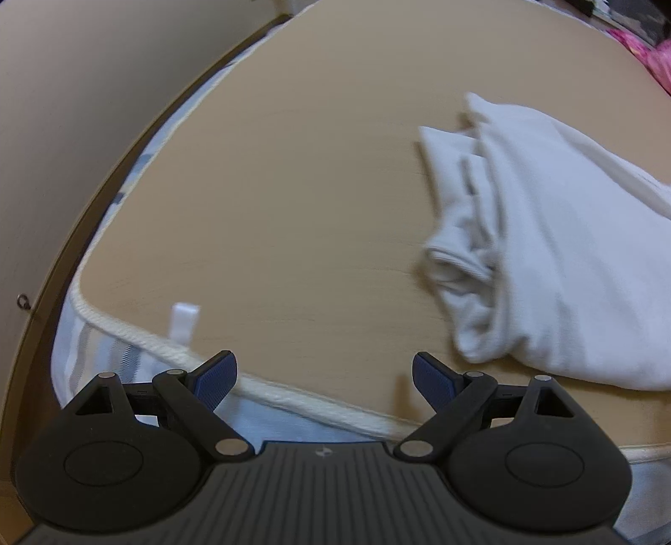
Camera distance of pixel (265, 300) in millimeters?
239

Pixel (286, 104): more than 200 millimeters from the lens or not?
yes

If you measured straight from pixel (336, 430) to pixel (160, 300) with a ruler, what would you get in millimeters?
181

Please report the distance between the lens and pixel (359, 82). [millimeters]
371

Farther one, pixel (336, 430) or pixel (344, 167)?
pixel (344, 167)

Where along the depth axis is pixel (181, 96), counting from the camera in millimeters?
1291

